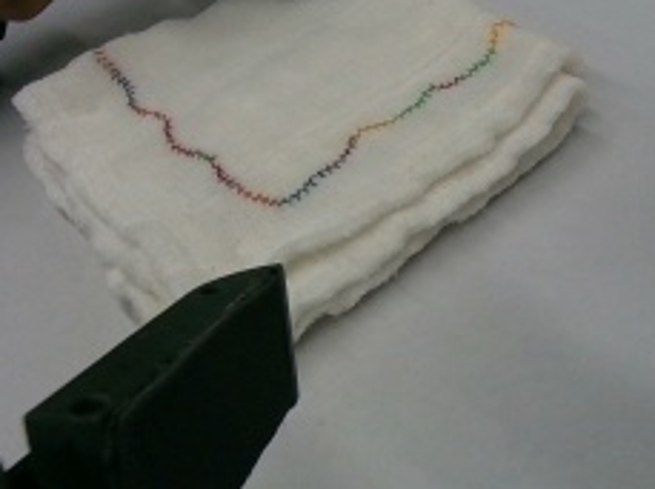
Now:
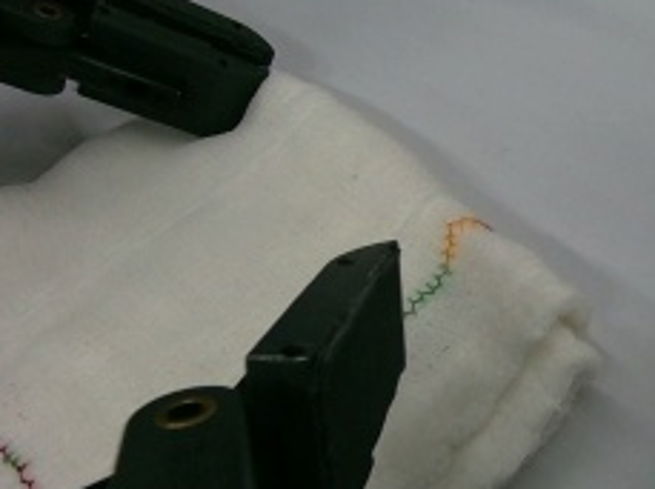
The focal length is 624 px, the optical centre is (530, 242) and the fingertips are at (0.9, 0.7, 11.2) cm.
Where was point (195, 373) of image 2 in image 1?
[327, 106]
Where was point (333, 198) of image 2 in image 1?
[415, 17]
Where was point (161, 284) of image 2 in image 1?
[293, 69]
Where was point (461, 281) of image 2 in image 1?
[502, 55]
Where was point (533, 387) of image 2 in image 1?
[549, 100]
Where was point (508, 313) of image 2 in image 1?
[532, 66]
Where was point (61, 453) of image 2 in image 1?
[238, 149]
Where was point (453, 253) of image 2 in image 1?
[496, 40]
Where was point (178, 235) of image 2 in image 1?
[304, 43]
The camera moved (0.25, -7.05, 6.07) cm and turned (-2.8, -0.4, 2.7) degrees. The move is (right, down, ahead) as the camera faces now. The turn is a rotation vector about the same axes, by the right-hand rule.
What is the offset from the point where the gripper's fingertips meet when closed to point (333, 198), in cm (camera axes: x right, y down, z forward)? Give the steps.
In image 1: (415, 17)
Lens distortion: small
Corrected for the turn = (415, 17) rotated by (2.8, 0.4, -2.7) degrees = (406, -12)
Parallax in y = -12 - 198 = -210 px
Pixels from centre = -12 - 242 = -254 px
Depth = (focal length · move down - pixels from centre · move ahead) / parallax = (624 · (-7.05) - (-254) · 6.07) / (-210) = (-4399.2 - (-1541.78)) / (-210) = -2857.42 / (-210) = 13.6 cm
Right of the camera = (x - centre x) · depth / focal length = (333 - 530) · 13.6 / 624 = -4.3 cm
Down from the camera = (y - centre y) · depth / focal length = (198 - 242) · 13.6 / 624 = -1.0 cm
Offset = (right, down, depth) - fingertips = (-4.3, -1.0, 13.6) - (0.9, 0.7, 11.2) = (-5.2, -1.7, 2.4) cm
Would the fingertips close on that exact spot? no
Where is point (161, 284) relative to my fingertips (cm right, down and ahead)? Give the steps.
In image 1: (293, 69)
Lens distortion: small
Corrected for the turn = (293, 69) rotated by (2.8, 0.4, -2.7) degrees = (286, 48)
Parallax in y = 48 - 284 = -236 px
Pixels from centre = 48 - 242 = -194 px
Depth = (focal length · move down - pixels from centre · move ahead) / parallax = (624 · (-7.05) - (-194) · 6.07) / (-236) = (-4399.2 - (-1177.58)) / (-236) = -3221.62 / (-236) = 13.7 cm
Right of the camera = (x - centre x) · depth / focal length = (161 - 530) · 13.7 / 624 = -8.1 cm
Down from the camera = (y - centre y) · depth / focal length = (284 - 242) · 13.7 / 624 = 0.9 cm
Offset = (right, down, depth) - fingertips = (-8.1, 0.9, 13.7) - (0.9, 0.7, 11.2) = (-9.0, 0.2, 2.5) cm
Would the fingertips close on that exact spot? no
